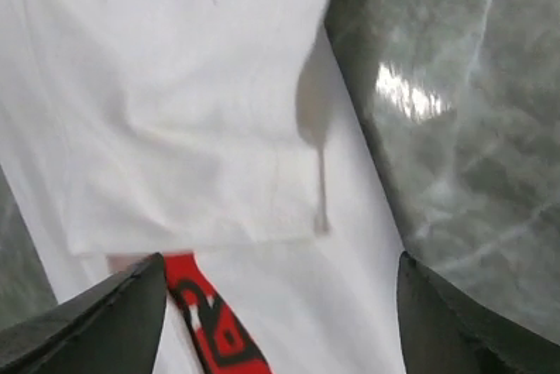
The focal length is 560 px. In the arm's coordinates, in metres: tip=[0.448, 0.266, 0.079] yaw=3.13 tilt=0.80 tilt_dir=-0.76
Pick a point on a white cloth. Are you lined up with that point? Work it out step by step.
White cloth: at (126, 13)
Spot straight below the gripper: (382, 208)
Gap right in the image ≈ -0.125 m
Gap up in the image ≈ 0.062 m
Image right, in the arm's axes = (cos(yaw), sin(yaw)) = (cos(3.13), sin(3.13)) = (-1.000, 0.012)
Image up, in the arm's axes = (-sin(yaw), cos(yaw)) = (-0.012, -1.000)
Move = gap right * image right + gap up * image up = -0.125 * (-1.000, 0.012) + 0.062 * (-0.012, -1.000) = (0.124, -0.064) m
Target = tip + move = (0.448, 0.266) + (0.124, -0.064) = (0.572, 0.202) m
Length of the move = sqrt(0.124^2 + (-0.064)^2) = 0.140 m
Lined up (within 0.02 m)? 0.140 >= 0.02, so no
